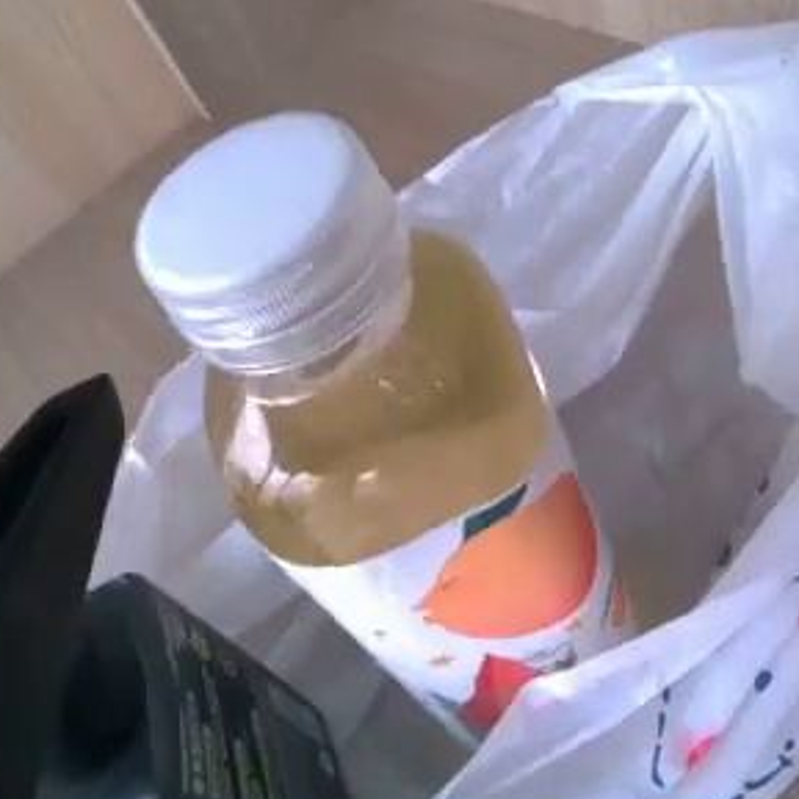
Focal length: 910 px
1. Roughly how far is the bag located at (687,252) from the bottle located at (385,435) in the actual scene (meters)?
0.174 m
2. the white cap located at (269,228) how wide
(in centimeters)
3.8 cm
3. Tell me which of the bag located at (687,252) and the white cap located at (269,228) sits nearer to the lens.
the white cap
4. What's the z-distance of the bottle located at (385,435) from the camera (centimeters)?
15.7 cm
